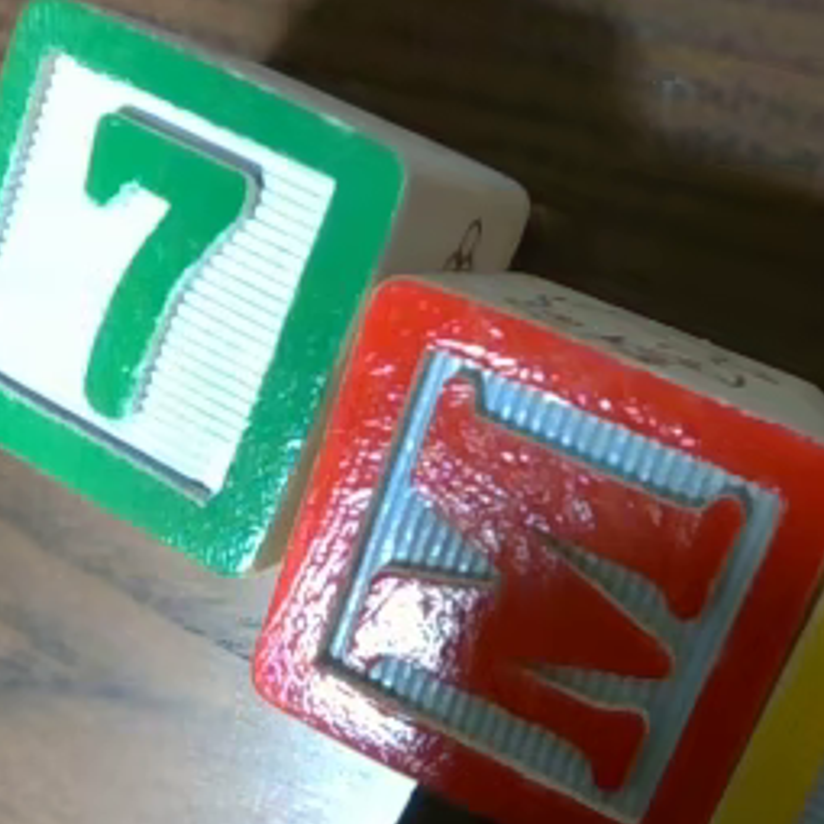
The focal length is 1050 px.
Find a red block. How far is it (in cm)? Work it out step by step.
Location: (570, 521)
Edges: (318, 463), (781, 661)
Size in the image = sqrt((781 - 318)**2 + (661 - 463)**2) = 504 px
Real size ~ 3.0 cm
Depth = focal length * real size / size in the image = 1050 * 3.0 / 504 = 6.2 cm
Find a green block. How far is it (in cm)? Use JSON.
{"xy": [195, 208], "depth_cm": 6.6}
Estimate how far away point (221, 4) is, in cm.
9.6
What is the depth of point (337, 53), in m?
0.094
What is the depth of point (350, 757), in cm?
10.3
